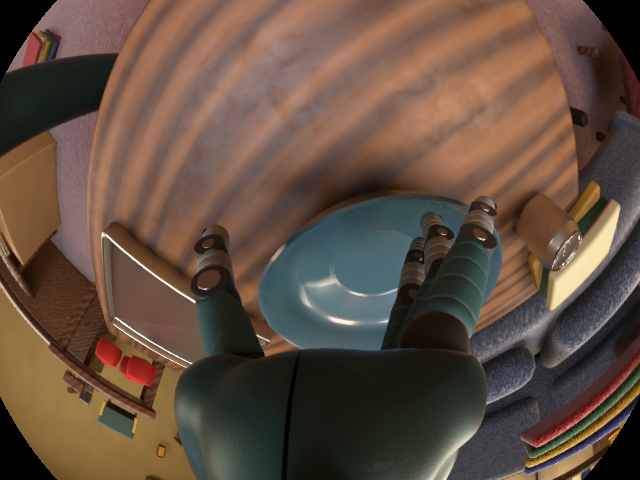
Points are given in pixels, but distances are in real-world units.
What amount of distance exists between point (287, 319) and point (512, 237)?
34.3cm

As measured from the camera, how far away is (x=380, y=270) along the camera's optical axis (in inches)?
10.23

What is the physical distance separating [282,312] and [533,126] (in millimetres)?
377

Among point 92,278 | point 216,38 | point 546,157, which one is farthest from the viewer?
point 92,278

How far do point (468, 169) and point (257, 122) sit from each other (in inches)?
8.43

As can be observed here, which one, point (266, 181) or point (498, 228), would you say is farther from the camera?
point (498, 228)

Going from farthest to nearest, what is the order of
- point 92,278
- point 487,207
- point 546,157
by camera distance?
point 92,278 > point 546,157 > point 487,207

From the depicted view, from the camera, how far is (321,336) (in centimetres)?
27.8

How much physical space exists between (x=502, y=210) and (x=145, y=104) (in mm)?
436

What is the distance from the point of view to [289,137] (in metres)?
0.173

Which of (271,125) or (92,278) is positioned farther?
(92,278)

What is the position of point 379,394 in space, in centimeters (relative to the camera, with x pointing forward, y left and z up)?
(2.6, -0.9, -2.4)

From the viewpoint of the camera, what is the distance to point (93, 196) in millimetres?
199

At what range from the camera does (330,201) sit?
21.2 cm

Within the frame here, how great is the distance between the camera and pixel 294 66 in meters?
0.134

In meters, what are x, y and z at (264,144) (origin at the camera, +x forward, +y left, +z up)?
(0.177, 0.050, 0.086)

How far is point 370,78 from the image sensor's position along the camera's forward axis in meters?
0.139

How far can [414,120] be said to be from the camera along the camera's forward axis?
0.158 metres

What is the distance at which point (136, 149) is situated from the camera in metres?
0.168

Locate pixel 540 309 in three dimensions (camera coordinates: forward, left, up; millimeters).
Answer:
(310, -549, -173)

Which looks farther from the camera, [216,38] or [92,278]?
[92,278]

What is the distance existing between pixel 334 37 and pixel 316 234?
18.2 cm

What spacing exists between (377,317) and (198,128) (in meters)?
0.330
